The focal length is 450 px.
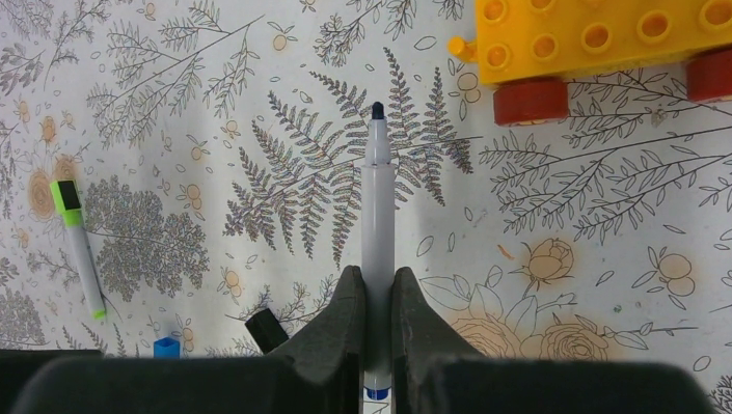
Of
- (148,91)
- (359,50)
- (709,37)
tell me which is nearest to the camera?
(709,37)

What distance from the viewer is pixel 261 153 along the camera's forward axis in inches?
10.02

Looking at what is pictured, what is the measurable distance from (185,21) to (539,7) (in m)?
0.211

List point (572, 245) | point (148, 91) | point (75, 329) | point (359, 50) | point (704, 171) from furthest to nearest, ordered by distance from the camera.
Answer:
point (75, 329), point (148, 91), point (359, 50), point (572, 245), point (704, 171)

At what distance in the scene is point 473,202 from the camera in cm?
19.7

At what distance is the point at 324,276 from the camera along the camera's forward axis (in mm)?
241

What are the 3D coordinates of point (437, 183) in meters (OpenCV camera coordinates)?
(0.033, -0.011, 0.205)

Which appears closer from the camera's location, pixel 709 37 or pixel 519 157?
pixel 709 37

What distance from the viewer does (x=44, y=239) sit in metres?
0.377

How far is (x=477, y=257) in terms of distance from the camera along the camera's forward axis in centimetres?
19.9

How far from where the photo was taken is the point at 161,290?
0.309 metres

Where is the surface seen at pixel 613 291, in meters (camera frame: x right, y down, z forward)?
(0.098, 0.033, 0.173)

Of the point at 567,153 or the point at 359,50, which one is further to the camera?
the point at 359,50

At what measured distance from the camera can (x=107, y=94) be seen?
0.317 m

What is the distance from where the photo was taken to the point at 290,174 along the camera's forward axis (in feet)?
0.807

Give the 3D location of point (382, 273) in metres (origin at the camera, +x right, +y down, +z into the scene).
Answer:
(0.005, 0.018, 0.123)

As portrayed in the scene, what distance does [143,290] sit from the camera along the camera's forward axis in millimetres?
318

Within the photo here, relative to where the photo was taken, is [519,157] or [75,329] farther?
[75,329]

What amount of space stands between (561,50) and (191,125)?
0.708 ft

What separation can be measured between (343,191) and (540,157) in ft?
0.318

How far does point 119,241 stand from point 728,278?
13.83 inches

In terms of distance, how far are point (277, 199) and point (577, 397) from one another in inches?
9.06
